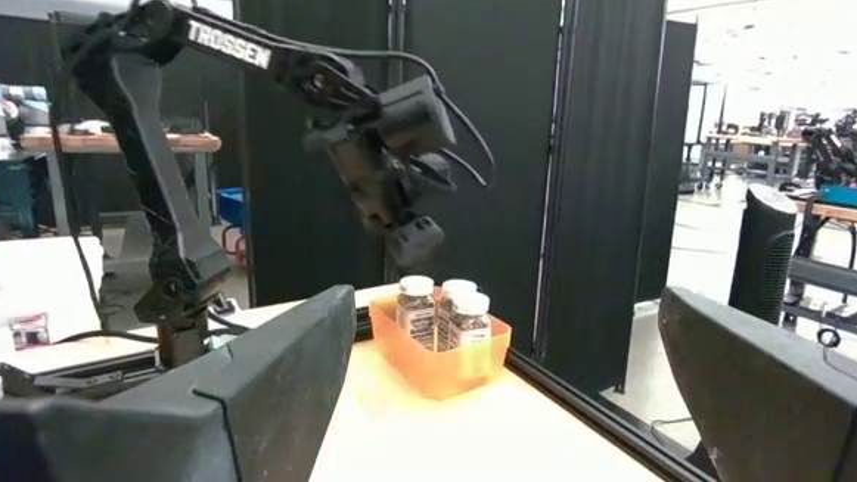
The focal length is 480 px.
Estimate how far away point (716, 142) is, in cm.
470.7
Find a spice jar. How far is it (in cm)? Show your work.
Position in the image: (416, 307)
Edges: (414, 339), (417, 275)
Span in pixels = √((417 − 414)² + (339 − 275)²) = 64 px
Physical span ≈ 8.2 cm
Distance = focal length × physical span ÷ span in pixels = 480 × 8.2 ÷ 64 = 61.5 cm
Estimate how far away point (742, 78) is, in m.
4.833
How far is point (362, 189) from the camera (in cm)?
51.5
